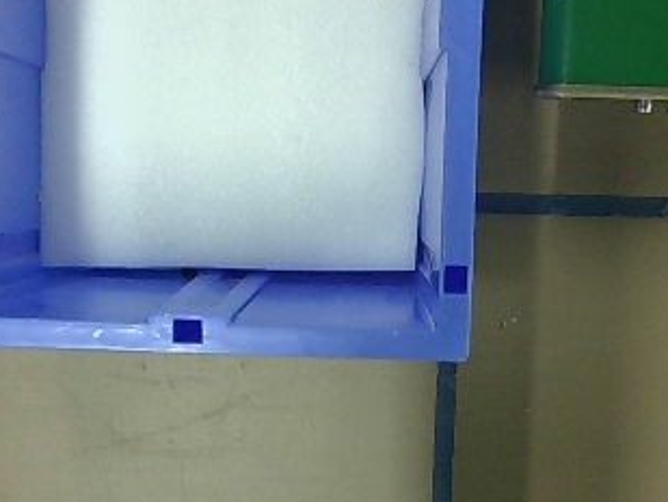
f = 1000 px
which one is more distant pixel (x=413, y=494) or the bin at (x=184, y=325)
Pixel (x=413, y=494).
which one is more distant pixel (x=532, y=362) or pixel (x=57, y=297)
Pixel (x=532, y=362).
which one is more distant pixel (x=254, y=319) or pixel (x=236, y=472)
Pixel (x=236, y=472).
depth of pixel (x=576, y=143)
48.4 cm.
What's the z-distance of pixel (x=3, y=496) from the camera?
51.7 cm.
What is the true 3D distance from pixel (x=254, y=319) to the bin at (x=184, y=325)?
2.7 cm.
